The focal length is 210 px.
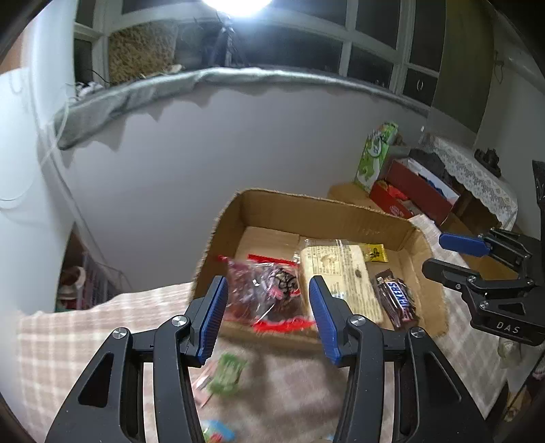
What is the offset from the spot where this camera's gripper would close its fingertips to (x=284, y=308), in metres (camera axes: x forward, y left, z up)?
(0.035, -0.014, -0.034)

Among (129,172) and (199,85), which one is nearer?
(199,85)

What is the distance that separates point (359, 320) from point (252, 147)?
0.580 meters

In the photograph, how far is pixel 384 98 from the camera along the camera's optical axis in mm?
623

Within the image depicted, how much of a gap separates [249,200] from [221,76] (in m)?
0.368

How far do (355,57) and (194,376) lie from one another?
189.0 centimetres

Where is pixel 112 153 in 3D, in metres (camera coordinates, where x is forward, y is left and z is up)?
(0.408, 0.404, 0.188)

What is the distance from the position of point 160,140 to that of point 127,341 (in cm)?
52.3

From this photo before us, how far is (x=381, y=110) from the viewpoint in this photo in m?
0.660

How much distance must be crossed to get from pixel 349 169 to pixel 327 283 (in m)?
0.742

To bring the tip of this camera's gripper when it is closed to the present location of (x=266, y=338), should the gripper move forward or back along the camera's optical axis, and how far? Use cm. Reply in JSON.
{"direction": "forward", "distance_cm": 2.5}

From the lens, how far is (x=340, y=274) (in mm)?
205

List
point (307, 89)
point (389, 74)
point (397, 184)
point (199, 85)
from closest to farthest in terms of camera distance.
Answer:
point (199, 85) → point (307, 89) → point (397, 184) → point (389, 74)

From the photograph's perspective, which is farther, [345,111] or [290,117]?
[345,111]

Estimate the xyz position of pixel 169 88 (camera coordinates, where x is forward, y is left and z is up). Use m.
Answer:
(0.370, 0.231, 0.320)

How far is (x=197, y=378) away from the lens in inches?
6.09

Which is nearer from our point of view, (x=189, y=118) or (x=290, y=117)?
(x=189, y=118)

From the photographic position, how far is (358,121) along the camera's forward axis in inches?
26.00

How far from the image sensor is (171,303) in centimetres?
21.0

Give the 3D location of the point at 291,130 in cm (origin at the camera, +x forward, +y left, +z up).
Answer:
(59.1, -7.1, 29.4)

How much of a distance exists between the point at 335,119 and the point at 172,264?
800 mm

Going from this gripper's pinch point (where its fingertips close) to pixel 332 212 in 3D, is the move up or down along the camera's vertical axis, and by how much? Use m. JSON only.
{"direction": "up", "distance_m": 0.053}

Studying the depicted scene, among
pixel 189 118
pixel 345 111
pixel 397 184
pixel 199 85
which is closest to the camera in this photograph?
pixel 199 85

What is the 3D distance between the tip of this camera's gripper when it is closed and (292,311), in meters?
0.055

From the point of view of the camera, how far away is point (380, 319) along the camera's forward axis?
0.570 feet

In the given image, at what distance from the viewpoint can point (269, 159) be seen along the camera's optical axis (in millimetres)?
632

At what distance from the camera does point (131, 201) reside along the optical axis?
518 mm
